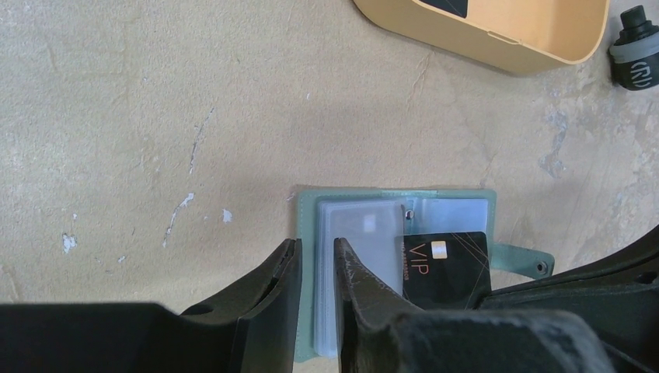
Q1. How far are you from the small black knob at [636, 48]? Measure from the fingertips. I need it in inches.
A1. roughly 12.9 in

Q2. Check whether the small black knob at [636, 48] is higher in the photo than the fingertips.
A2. yes

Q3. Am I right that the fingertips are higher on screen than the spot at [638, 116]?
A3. no

